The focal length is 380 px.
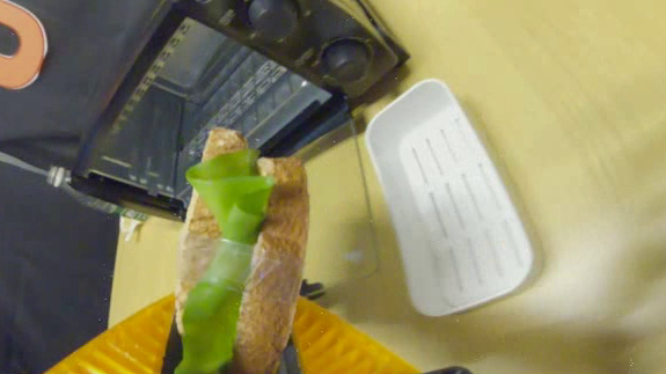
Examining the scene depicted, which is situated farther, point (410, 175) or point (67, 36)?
point (67, 36)

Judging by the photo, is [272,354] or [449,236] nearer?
[272,354]

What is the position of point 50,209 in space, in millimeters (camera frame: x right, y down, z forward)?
(-868, 105, 925)

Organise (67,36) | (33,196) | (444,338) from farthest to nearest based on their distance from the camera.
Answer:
1. (33,196)
2. (67,36)
3. (444,338)

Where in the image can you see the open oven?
[232, 93]

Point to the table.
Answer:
(627, 70)

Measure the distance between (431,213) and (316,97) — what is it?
0.512ft

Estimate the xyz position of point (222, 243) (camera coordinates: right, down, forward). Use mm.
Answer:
(-32, 19, 106)

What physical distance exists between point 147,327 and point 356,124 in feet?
0.912

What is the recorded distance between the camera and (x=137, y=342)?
0.094 metres

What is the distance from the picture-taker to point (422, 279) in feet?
0.781

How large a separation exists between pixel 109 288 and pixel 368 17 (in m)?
1.297

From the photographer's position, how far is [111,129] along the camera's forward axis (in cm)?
30.3

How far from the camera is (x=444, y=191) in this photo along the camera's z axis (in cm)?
25.0

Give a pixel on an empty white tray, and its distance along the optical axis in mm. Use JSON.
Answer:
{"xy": [449, 197], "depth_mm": 247}

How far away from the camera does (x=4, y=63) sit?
587 mm

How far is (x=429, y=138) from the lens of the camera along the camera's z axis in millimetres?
263

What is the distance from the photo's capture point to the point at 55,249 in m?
1.045

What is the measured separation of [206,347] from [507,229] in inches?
7.31

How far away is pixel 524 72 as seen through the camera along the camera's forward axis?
9.28 inches
